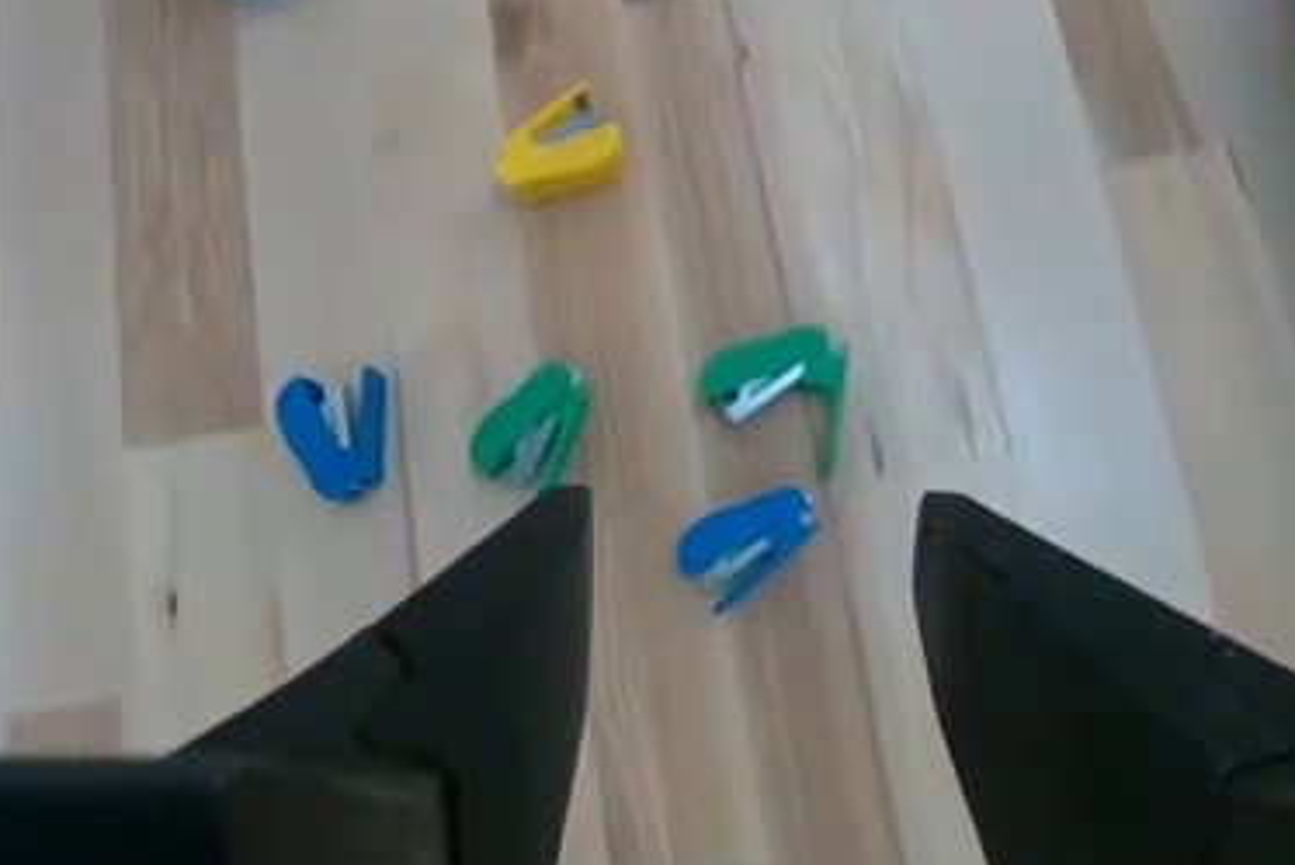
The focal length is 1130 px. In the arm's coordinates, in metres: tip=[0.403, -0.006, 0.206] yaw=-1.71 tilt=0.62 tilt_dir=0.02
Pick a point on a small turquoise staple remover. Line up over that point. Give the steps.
Small turquoise staple remover: at (744, 540)
Where the gripper would land: (776, 600)
Offset right in the image ≈ -0.008 m
Offset up in the image ≈ 0.016 m
Image right, in the arm's axes = (cos(yaw), sin(yaw)) = (cos(-1.71), sin(-1.71)) = (-0.139, -0.990)
Image up, in the arm's axes = (-sin(yaw), cos(yaw)) = (0.990, -0.139)
Move = offset right × image right + offset up × image up = -0.008 × (-0.139, -0.990) + 0.016 × (0.990, -0.139) = (0.017, 0.006) m
New position = tip + move = (0.403, -0.006) + (0.017, 0.006) = (0.420, 0.000) m
Length of the move = √(0.017² + 0.006²) = 0.018 m
Lined up to begin with (within 0.02 m)? 0.018 < 0.02, so yes
